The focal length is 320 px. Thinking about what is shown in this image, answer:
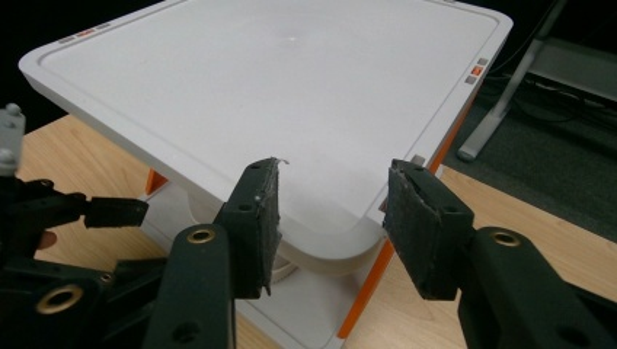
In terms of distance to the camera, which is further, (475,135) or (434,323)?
(475,135)

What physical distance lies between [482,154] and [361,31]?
125.8 centimetres

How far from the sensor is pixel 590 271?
0.286 metres

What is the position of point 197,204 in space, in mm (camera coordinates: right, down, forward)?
(-94, 26, 268)

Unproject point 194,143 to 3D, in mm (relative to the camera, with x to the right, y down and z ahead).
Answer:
(-52, -14, 145)

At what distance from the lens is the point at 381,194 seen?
125 mm

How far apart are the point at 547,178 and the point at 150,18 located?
1.429m

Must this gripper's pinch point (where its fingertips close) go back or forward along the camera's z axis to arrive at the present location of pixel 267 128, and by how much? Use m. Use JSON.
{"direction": "forward", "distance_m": 0.041}

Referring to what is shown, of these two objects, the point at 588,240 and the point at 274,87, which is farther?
the point at 588,240

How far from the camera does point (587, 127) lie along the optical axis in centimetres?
141.7

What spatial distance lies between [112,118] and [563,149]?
165.3 cm

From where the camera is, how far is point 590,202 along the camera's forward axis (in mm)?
1129

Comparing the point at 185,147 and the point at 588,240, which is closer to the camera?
the point at 185,147

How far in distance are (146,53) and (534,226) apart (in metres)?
0.377

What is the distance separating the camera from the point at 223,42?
8.48 inches

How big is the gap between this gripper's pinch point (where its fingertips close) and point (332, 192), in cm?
1.4

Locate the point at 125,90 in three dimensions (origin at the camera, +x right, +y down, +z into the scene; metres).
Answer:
(-0.101, -0.046, 0.174)

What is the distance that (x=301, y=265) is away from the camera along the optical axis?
113mm

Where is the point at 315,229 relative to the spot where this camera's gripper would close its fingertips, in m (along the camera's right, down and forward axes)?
(-0.006, 0.013, 0.002)

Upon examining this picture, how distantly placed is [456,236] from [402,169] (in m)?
0.027

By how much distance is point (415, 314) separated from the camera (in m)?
0.258

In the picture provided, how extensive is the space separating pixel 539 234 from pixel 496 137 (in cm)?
122.5

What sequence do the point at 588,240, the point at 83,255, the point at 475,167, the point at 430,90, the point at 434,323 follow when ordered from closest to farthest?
the point at 430,90 → the point at 434,323 → the point at 83,255 → the point at 588,240 → the point at 475,167

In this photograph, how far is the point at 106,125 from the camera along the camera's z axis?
148mm

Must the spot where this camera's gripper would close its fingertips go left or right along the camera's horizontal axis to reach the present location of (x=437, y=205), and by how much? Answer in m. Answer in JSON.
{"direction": "right", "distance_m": 0.021}

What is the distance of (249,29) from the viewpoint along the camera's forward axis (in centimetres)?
22.9

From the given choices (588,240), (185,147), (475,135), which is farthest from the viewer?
(475,135)
